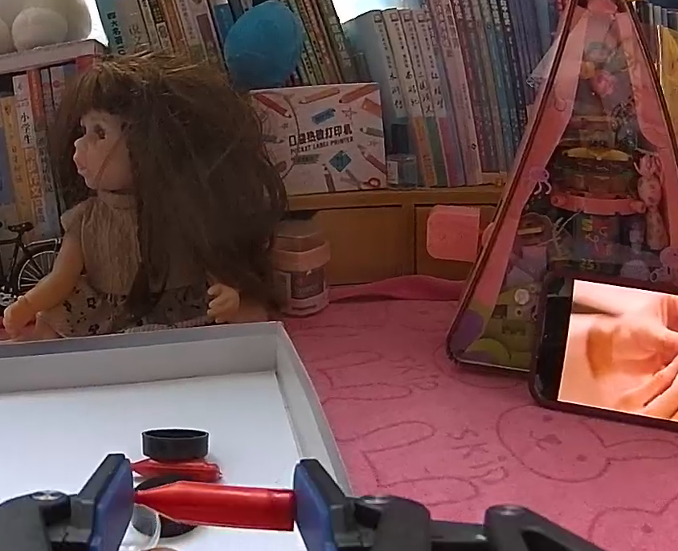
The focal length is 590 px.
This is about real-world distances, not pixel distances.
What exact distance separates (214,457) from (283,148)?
309mm

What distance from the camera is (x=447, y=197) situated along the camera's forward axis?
1.811 feet

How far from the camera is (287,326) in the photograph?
0.473 meters

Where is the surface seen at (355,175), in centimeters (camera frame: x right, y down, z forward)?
(1.7, -9.1, 54.2)

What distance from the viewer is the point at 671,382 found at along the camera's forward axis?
1.031 ft

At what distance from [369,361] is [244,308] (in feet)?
0.316

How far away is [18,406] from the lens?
1.088 feet

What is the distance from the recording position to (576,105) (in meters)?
0.335

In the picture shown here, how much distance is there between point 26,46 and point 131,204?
0.222m

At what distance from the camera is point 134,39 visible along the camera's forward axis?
528 millimetres

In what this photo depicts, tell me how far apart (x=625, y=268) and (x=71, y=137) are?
0.420 metres

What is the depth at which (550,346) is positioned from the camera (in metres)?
0.346

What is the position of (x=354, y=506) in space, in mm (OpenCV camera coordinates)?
(4, 38, 96)

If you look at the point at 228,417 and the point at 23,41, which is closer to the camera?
the point at 228,417

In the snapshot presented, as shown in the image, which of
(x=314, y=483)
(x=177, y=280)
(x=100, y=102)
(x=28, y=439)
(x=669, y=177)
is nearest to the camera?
(x=314, y=483)

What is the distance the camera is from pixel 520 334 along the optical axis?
37.8cm

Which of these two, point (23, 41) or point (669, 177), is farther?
point (23, 41)

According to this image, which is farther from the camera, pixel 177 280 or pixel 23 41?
pixel 23 41

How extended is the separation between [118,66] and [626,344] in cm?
37.9

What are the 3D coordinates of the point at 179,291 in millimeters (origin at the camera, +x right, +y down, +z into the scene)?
(-116, 11, 427)

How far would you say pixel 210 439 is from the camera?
1.015 ft

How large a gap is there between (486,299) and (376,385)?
3.53 inches

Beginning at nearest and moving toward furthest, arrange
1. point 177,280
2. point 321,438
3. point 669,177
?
point 321,438 → point 669,177 → point 177,280
